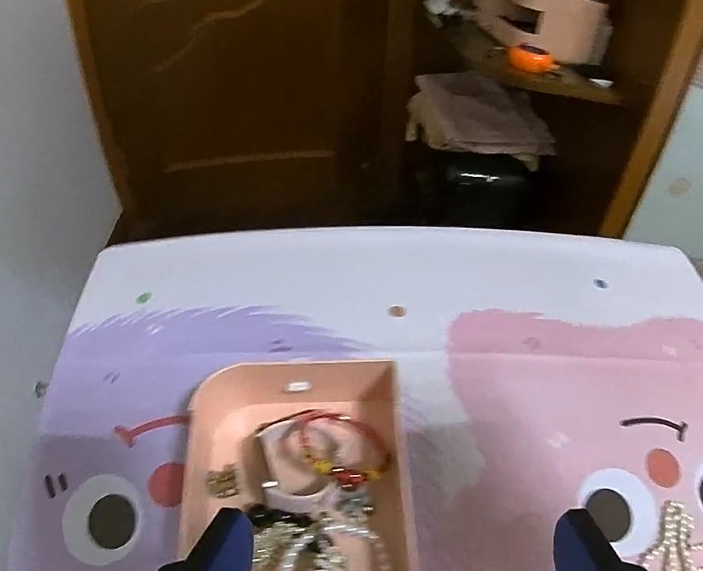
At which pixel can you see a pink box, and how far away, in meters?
(544, 4), 0.721 meters

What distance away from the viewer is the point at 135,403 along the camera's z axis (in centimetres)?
34.5

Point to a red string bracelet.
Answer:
(357,428)

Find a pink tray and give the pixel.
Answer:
(306, 373)

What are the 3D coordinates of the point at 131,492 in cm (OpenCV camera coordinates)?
(-15.7, 13.5, 29.2)

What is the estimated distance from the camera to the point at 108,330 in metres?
0.398

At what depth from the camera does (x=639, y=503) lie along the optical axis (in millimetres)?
282

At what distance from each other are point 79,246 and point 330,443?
121.0 cm

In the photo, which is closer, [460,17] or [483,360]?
[483,360]

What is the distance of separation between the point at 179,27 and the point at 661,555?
1.452m

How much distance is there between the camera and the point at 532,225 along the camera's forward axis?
1.200 m

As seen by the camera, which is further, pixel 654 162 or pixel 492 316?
pixel 654 162

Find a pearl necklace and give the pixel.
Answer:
[678,551]

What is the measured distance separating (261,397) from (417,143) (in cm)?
119.9

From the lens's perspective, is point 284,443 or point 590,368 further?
point 590,368

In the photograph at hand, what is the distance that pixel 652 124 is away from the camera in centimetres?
70.4

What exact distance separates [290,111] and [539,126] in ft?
2.288

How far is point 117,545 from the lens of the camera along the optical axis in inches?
10.40

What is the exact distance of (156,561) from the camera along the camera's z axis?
10.14 inches

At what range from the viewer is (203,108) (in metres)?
1.341

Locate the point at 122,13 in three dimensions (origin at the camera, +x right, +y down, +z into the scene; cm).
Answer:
(-62.8, -78.0, 108.6)

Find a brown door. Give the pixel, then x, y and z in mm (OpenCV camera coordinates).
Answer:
(242, 51), at (-306, -660, 1230)
